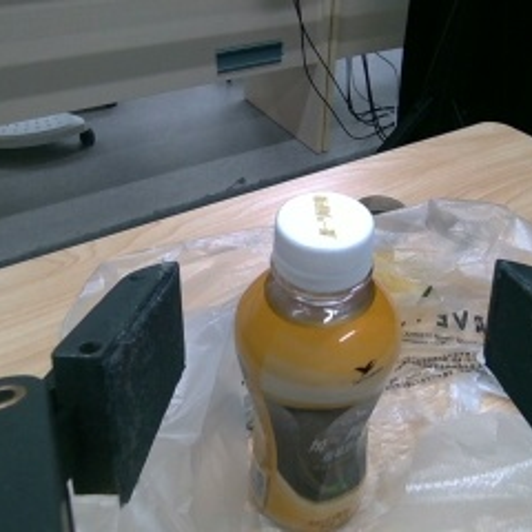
**Question:** How broad is the white cap, in cm? Leave out the unit.
**Answer:** 2.8

